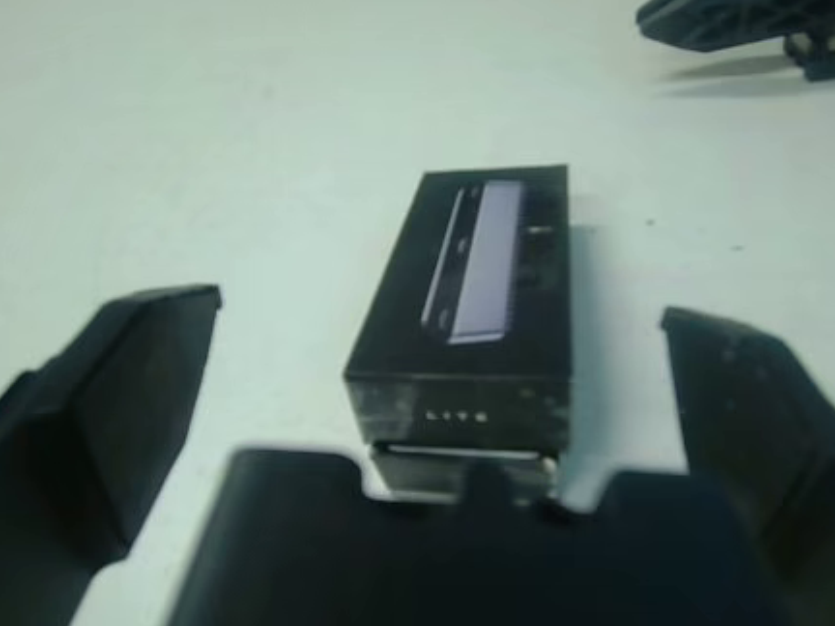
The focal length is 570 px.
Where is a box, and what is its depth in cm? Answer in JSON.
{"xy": [459, 375], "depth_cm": 13.4}
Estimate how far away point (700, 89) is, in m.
0.268
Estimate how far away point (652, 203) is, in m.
0.226
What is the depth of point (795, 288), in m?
0.190
